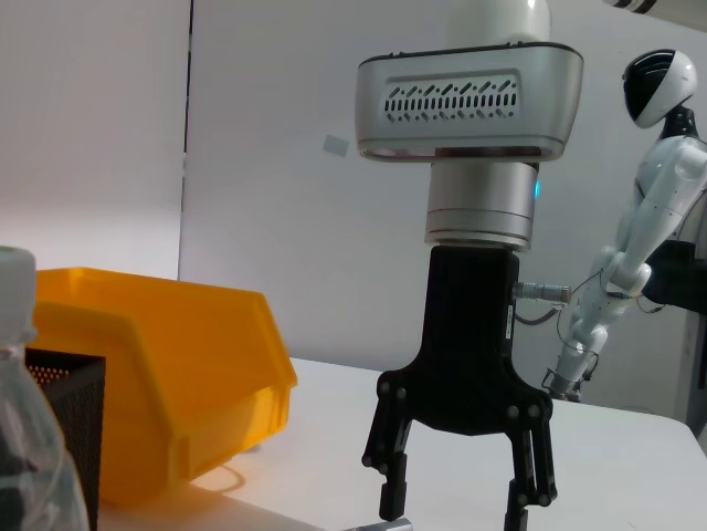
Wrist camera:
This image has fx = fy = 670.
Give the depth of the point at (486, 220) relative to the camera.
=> 0.318 m
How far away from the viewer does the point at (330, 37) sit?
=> 0.795 m
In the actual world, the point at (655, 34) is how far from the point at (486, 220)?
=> 2.407 m
